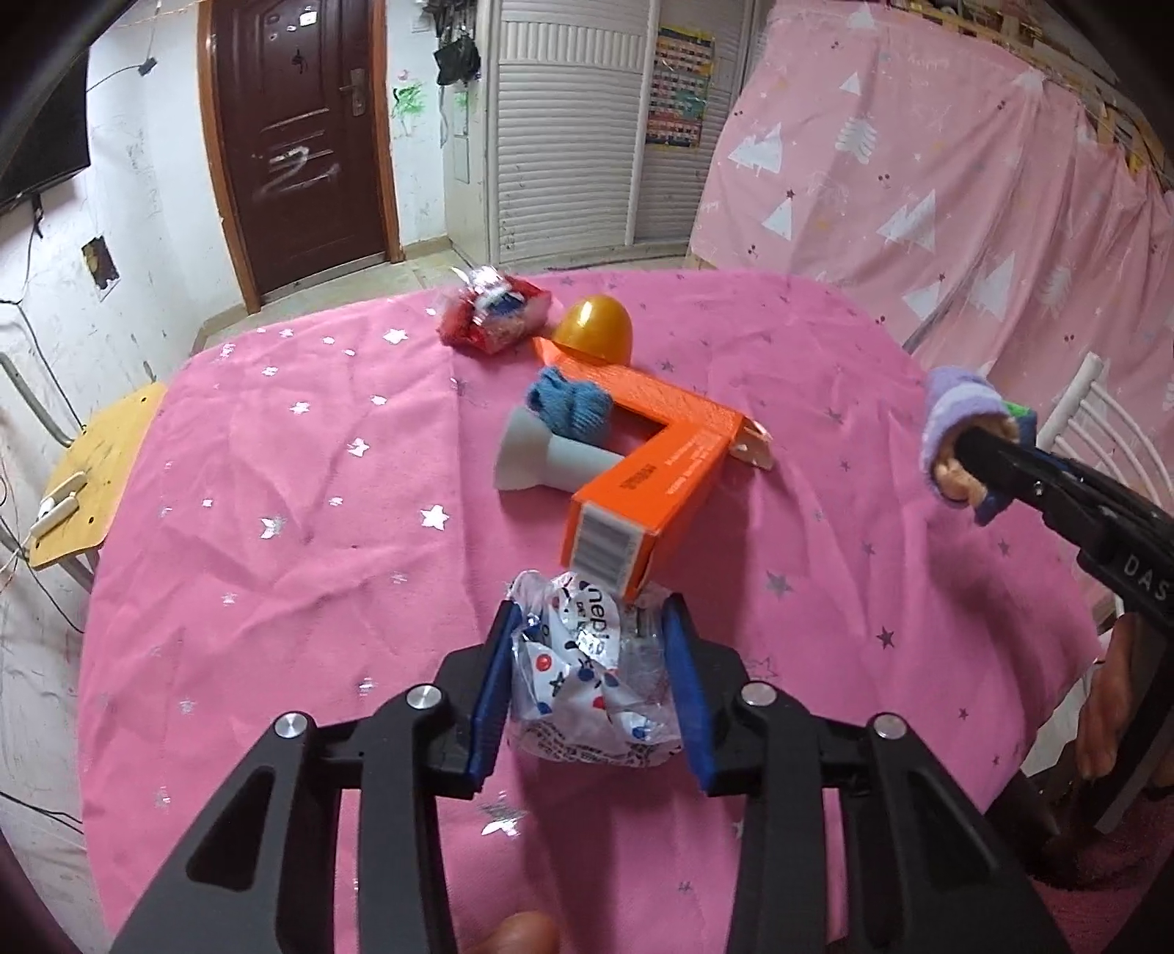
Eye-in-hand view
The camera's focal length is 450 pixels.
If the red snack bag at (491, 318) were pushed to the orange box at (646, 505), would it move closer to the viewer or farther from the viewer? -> closer
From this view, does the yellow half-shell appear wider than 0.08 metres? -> No.
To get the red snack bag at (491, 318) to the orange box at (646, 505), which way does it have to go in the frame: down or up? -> down
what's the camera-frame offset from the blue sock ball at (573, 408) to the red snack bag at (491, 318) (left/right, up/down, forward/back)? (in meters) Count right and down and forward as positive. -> (-0.045, -0.059, 0.044)
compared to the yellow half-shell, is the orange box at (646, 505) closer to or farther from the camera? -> closer
